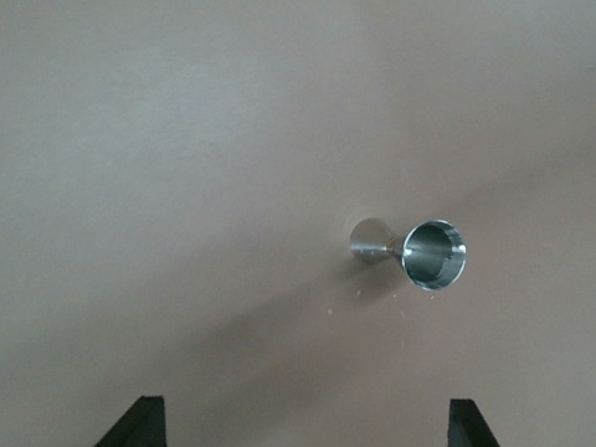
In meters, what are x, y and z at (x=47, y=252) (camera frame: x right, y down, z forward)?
(-0.182, 0.021, 0.367)

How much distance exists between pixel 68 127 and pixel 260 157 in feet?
0.463

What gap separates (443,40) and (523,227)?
19.8 cm

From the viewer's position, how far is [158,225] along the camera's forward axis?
384 mm

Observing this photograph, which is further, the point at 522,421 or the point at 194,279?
the point at 522,421

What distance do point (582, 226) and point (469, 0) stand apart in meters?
0.258

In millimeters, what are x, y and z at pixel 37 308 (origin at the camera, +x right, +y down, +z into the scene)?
(-190, 62, 367)

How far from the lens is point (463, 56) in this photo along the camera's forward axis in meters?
0.437

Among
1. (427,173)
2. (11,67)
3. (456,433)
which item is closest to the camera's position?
(456,433)

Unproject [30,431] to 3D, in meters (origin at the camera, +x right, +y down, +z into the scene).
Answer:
(-0.197, 0.154, 0.371)

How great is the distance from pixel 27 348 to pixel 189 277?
0.124 metres

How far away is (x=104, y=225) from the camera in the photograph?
1.229 feet

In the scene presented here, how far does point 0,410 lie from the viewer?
36.5 centimetres

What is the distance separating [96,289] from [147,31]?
199mm

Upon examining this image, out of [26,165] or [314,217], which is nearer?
[26,165]

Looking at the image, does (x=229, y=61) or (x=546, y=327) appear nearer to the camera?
(x=229, y=61)

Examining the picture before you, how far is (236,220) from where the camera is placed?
39.7 cm

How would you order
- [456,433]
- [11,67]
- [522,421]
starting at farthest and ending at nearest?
[522,421] > [11,67] > [456,433]

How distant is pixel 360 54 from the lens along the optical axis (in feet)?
1.357

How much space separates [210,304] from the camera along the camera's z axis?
0.396 meters

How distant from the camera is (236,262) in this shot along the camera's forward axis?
39.9 cm

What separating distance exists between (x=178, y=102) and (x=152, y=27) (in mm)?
58

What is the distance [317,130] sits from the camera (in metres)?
0.409
